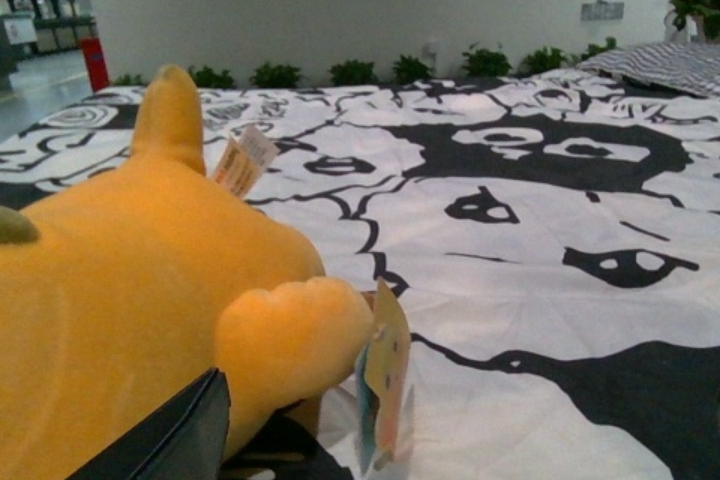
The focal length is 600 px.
If the end effector travels 30 centimetres straight along where it's pointed, does it stop short of the paper tag? Yes or no?
No
Is the paper tag within 4 centimetres of the gripper's line of approach? Yes or no?
No
Are my finger tips less than 4.5 centimetres off from the plush? Yes or no?
No
